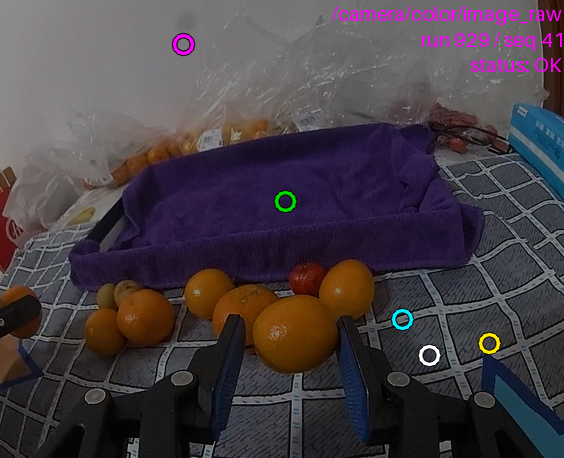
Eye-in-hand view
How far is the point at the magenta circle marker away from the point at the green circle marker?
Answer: 15.7 inches
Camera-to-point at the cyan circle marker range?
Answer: 6.0 inches
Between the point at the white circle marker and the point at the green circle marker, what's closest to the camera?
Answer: The point at the white circle marker
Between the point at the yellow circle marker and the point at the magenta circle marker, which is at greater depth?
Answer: The point at the magenta circle marker
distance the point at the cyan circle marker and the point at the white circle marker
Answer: 1.1 inches
